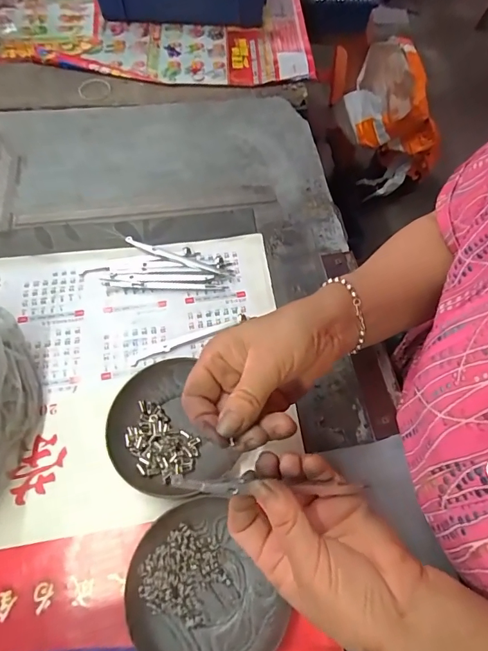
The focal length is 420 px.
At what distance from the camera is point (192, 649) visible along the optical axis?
306 millimetres

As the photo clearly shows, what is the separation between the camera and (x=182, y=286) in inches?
17.61

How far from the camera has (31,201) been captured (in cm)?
51.2

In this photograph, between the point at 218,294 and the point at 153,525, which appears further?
the point at 218,294

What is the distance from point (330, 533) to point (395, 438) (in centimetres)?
12.6

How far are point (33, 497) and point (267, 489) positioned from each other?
216mm

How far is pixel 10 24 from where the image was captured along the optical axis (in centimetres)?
67.3

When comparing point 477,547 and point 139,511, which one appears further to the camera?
point 139,511

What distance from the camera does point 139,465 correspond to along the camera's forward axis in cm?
35.8

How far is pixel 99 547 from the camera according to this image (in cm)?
34.2

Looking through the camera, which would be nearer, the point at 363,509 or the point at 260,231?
the point at 363,509

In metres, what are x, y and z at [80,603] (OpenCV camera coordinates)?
(-0.117, 0.202, 0.327)

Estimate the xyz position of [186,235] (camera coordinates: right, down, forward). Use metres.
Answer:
(-0.062, -0.102, 0.480)

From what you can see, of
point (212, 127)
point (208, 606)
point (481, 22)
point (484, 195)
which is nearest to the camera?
point (484, 195)

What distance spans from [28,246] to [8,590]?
323mm

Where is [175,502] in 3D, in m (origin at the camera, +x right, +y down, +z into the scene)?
(-0.051, 0.137, 0.341)

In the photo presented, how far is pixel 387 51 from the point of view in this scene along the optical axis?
1.035 metres

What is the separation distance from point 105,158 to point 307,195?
10.11 inches

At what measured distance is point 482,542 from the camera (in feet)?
0.807

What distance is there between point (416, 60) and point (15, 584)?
1.198 metres

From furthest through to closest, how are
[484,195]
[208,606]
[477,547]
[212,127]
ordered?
1. [212,127]
2. [208,606]
3. [484,195]
4. [477,547]

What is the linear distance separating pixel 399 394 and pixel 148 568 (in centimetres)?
25.0

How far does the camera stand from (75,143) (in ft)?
1.825
